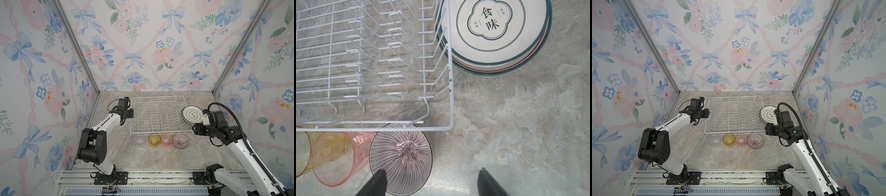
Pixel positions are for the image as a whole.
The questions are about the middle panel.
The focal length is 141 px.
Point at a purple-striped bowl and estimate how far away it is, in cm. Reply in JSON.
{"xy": [402, 156], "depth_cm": 28.7}
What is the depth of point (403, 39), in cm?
32.2
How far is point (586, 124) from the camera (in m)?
0.233
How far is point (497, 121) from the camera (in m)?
0.261
